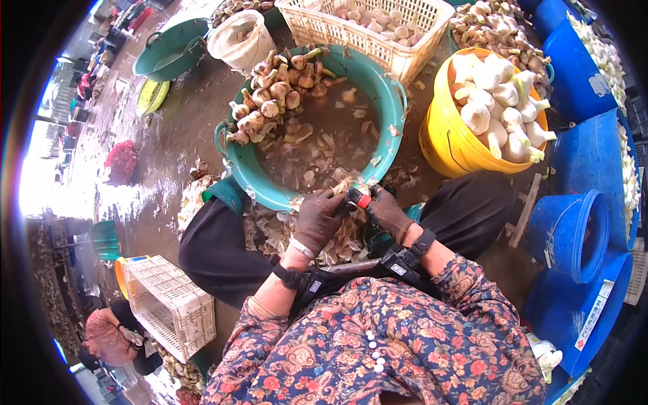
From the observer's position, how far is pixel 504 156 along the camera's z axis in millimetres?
347

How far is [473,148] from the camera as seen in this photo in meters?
0.338

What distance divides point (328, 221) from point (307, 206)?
1.86 inches

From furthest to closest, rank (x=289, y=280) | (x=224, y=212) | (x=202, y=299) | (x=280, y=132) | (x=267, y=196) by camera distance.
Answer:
(x=202, y=299) → (x=280, y=132) → (x=267, y=196) → (x=224, y=212) → (x=289, y=280)

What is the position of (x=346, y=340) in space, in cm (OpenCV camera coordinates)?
(0.6, 14.7, 19.2)

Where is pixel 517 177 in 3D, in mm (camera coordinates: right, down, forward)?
(679, -108, 587)

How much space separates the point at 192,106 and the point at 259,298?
1.075 m

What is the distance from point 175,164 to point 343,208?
3.324 ft

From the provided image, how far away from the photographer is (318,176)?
0.647m

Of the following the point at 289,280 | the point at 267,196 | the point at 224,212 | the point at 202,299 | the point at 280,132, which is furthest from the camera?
the point at 202,299

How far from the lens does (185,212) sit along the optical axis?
65.8 centimetres

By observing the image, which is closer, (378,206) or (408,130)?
(378,206)

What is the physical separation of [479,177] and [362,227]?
40.5cm

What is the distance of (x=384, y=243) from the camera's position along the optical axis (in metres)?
0.603

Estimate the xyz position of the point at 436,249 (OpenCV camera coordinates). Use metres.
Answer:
(0.161, 0.076, 0.321)

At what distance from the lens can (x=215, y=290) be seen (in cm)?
36.0

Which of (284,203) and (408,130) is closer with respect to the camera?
(284,203)

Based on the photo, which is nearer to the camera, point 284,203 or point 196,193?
point 284,203

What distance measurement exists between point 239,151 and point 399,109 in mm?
509

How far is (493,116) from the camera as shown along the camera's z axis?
312 mm

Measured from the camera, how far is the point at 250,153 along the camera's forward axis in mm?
646

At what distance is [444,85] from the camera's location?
32.5 centimetres

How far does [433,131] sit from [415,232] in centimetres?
31.0
